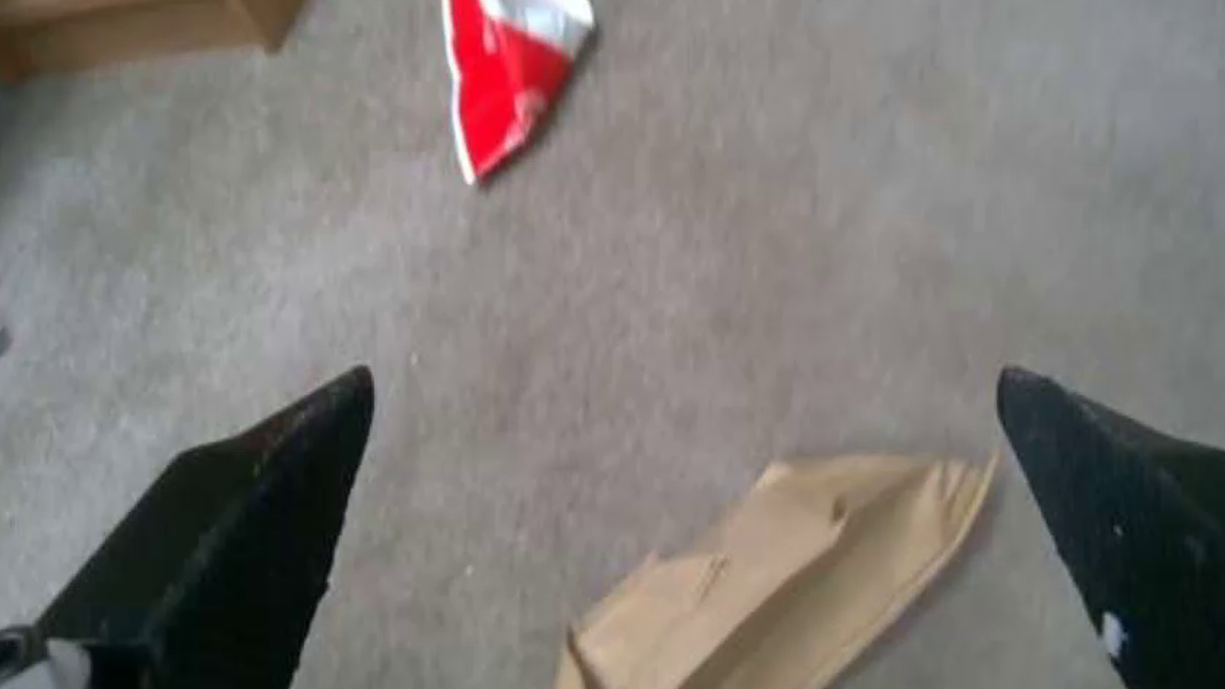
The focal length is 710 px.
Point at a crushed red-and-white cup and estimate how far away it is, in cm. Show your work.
Position in the image: (510, 60)
Endpoints: (446, 53), (587, 40)
Size in pixels = sqrt((587 - 446)**2 + (53 - 40)**2) = 142 px
Physical size ~ 10.5 cm
Distance from the camera = focal length * physical size / size in pixels = 710 * 10.5 / 142 = 52.5 cm
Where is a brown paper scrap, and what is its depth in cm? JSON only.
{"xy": [752, 631], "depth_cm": 29.2}
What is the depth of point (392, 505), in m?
0.405
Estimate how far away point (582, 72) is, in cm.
49.3
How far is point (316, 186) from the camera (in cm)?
54.0
